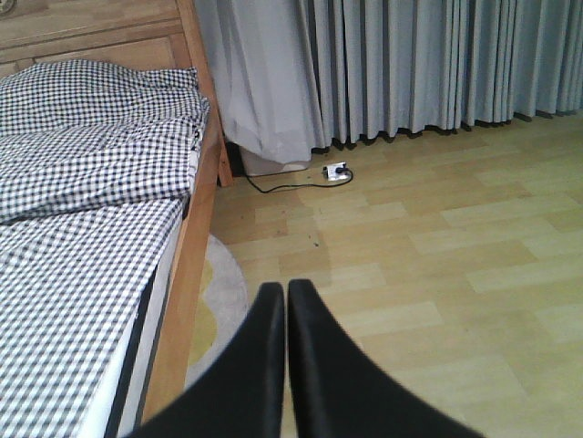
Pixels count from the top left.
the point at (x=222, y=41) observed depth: 2.0m
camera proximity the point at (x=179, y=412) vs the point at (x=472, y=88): the point at (x=179, y=412)
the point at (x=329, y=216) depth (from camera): 1.9m
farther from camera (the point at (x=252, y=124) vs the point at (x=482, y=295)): the point at (x=252, y=124)
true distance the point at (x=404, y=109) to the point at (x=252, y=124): 0.8m
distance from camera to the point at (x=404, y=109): 2.4m
